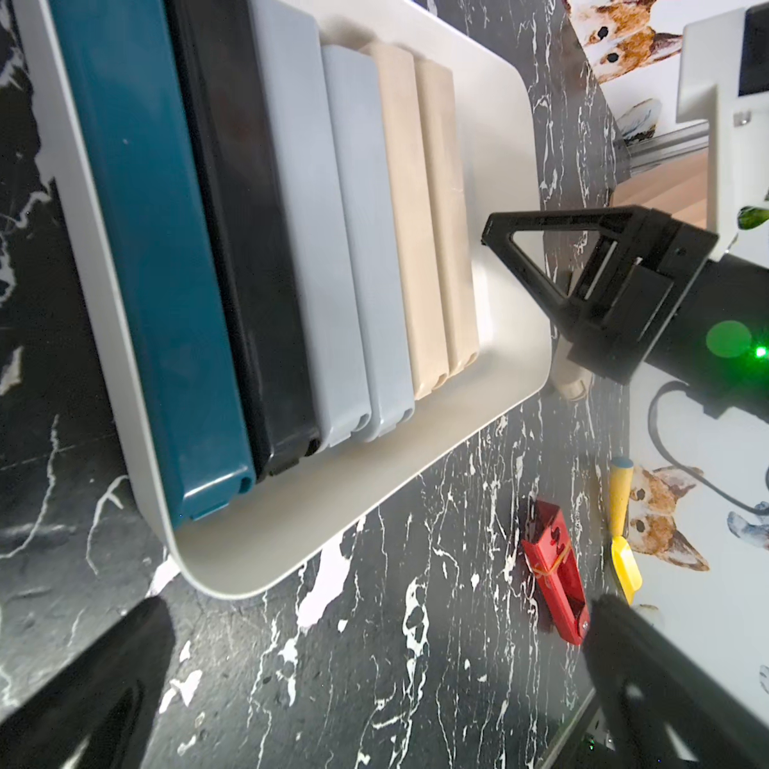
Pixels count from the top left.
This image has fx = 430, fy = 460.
Along the camera's viewing axis, the beige bar at pixel (397, 73) is 17.2cm out.
Depth aside, aligning with the beige bar at pixel (397, 73) needs a move of 0.6cm right and 11.2cm up.
